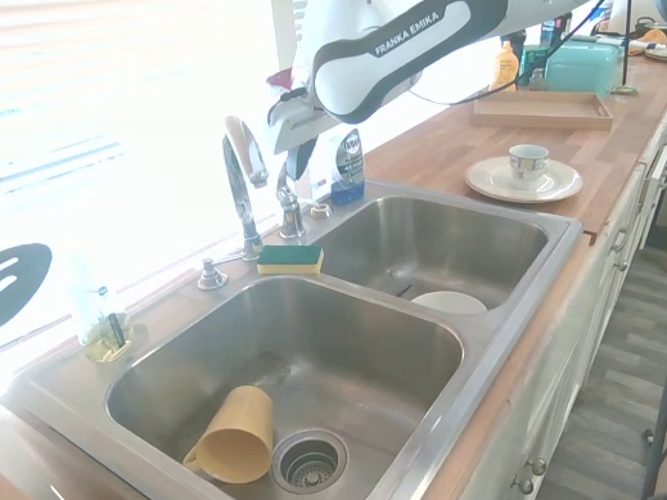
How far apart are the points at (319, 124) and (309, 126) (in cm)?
2.7
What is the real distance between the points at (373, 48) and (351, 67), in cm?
3.4
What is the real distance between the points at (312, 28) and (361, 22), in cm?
6.6
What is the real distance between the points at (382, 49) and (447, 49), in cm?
7.4
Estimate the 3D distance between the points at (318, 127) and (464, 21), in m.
0.345
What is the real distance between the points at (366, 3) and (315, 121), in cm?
20.1
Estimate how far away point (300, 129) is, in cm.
77.1
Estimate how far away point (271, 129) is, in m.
0.730
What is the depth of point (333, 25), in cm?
65.7
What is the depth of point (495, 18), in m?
0.519
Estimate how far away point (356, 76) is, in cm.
59.0
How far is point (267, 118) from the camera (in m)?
0.716
